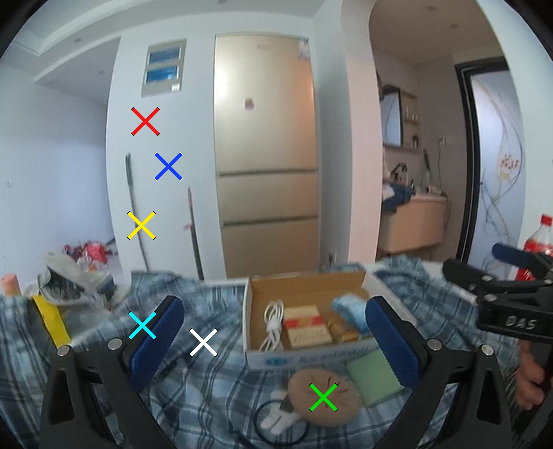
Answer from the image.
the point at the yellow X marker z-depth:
57 inches.
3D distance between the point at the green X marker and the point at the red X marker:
70 inches.
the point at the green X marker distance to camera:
6 inches.
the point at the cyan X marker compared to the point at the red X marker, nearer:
The point at the cyan X marker.
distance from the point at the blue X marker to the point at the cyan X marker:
62 inches.
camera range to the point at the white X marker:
11 inches.
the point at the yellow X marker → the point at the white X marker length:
59 inches.
